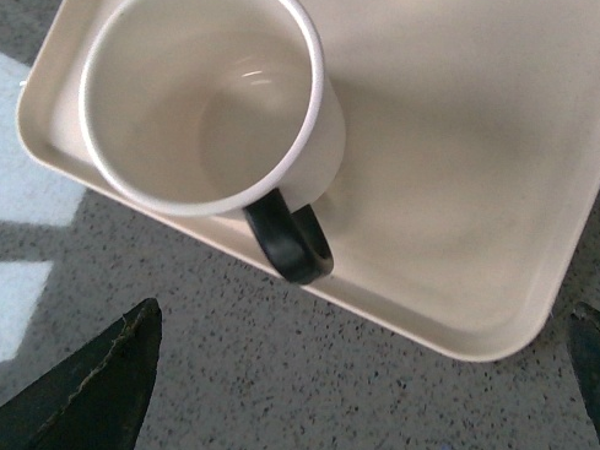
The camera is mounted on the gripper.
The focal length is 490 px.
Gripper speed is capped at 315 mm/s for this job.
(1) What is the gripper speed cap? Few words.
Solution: 315 mm/s
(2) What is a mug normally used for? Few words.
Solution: Drinking hot drinks
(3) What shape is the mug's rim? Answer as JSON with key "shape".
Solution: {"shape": "round"}
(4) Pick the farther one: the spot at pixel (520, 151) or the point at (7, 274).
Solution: The point at (7, 274).
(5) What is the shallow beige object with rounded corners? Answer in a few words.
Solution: A tray
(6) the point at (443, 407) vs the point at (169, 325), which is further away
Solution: My answer is the point at (169, 325).
